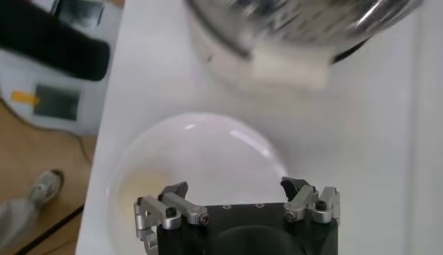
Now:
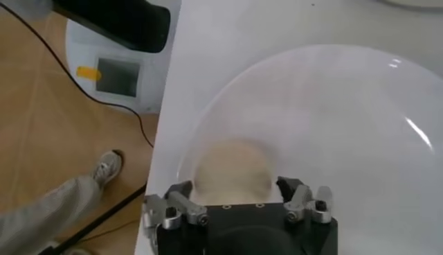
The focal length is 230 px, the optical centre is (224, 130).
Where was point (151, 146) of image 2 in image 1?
[90, 164]
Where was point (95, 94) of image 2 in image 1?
[32, 119]
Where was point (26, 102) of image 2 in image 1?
out of view
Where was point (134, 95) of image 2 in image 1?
[75, 119]
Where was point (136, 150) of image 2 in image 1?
[76, 169]
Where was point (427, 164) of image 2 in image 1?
[259, 178]
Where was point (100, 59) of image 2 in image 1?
[39, 86]
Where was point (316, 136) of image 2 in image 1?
[198, 164]
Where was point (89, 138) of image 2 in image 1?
[23, 160]
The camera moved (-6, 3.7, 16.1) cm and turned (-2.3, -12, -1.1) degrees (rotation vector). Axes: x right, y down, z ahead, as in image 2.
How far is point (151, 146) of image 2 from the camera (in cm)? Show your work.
Same point in image 1: (90, 164)
Lens distortion: small
Without the rotation = (90, 164) rotated by (2.3, 12, 1.1) degrees = (148, 150)
Parallax in y = 150 - 146 = 4 px, too small to triangulate
Depth by eye: about 101.7 cm
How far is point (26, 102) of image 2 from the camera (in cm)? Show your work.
Same point in image 1: out of view, so can't triangulate
Depth by eye: about 110.6 cm
